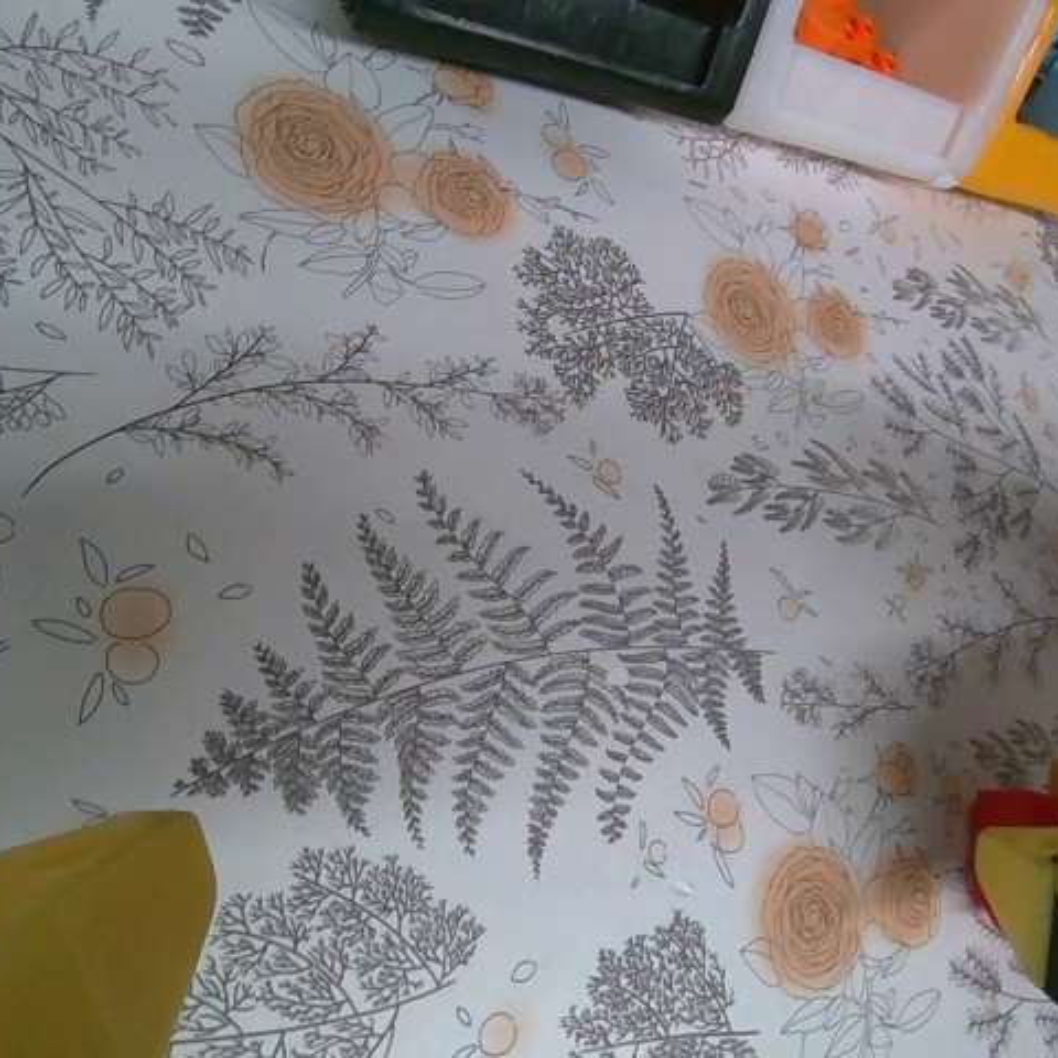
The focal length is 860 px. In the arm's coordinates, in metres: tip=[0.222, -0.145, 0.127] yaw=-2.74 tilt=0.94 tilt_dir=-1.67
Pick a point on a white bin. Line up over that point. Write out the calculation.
White bin: at (922, 122)
Where the gripper would land: (345, 840)
Error right in the picture ≈ 0.176 m
Error up in the picture ≈ 0.247 m
Picture right, in the arm's axes = (cos(yaw), sin(yaw)) = (cos(-2.74), sin(-2.74)) = (-0.920, -0.391)
Picture up, in the arm's axes = (-sin(yaw), cos(yaw)) = (0.391, -0.920)
Move = error right × picture right + error up × picture up = 0.176 × (-0.920, -0.391) + 0.247 × (0.391, -0.920) = (-0.065, -0.296) m
New position = tip + move = (0.222, -0.145) + (-0.065, -0.296) = (0.157, -0.441) m
Distance to move = √((-0.065)² + (-0.296)²) = 0.303 m
Lined up before moving (within 0.02 m)? 0.303 ≥ 0.02, so no
